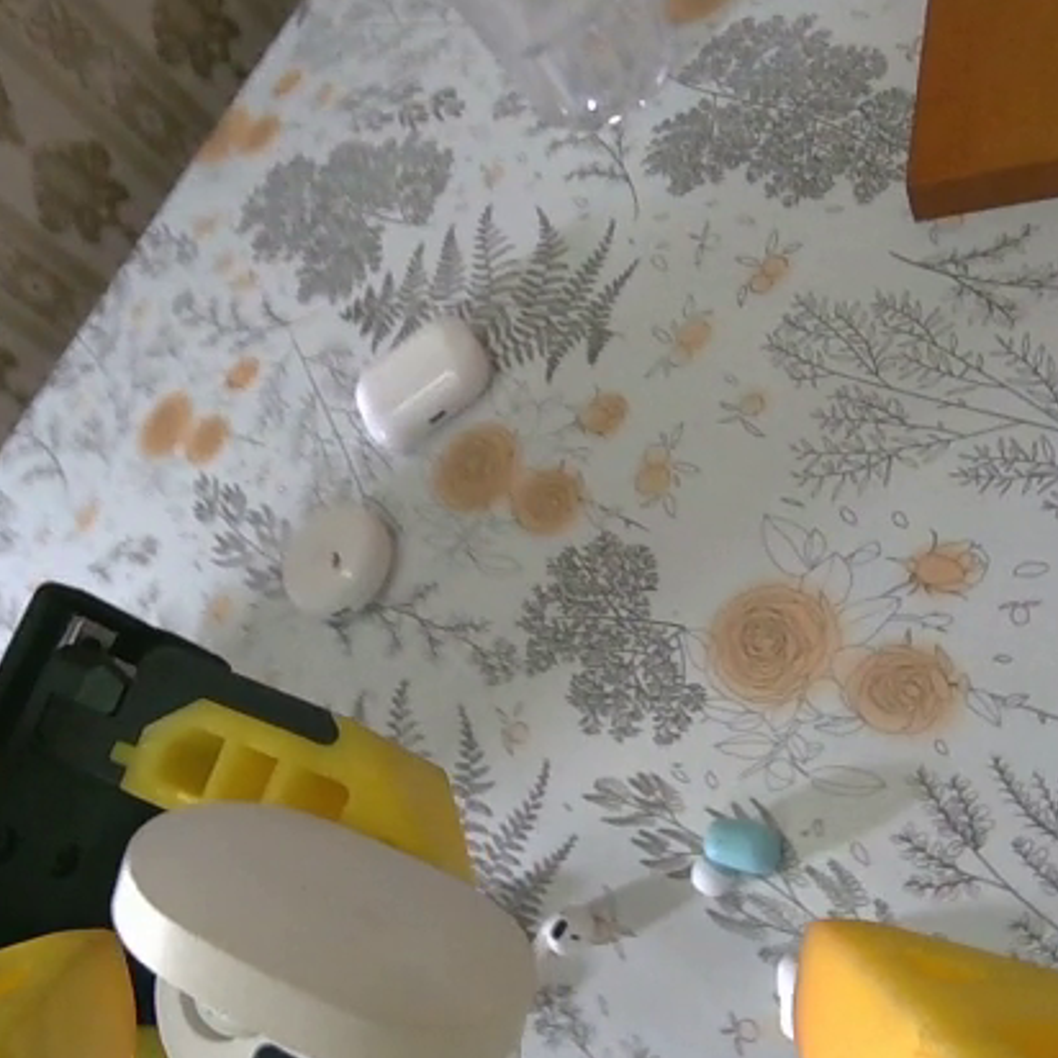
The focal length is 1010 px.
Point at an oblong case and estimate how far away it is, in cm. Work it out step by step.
Location: (422, 381)
Endpoints: (364, 425), (478, 342)
Size in pixels = sqrt((478 - 364)**2 + (425 - 342)**2) = 141 px
Physical size ~ 6.0 cm
Distance = focal length * physical size / size in pixels = 1010 * 6.0 / 141 = 43.0 cm
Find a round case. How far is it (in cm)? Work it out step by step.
Location: (340, 558)
Endpoints: (319, 618), (357, 503)
Size in pixels = sqrt((357 - 319)**2 + (618 - 503)**2) = 121 px
Physical size ~ 4.9 cm
Distance = focal length * physical size / size in pixels = 1010 * 4.9 / 121 = 40.9 cm
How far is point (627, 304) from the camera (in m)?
0.399
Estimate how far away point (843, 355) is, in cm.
33.8
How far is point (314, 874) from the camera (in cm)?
13.1
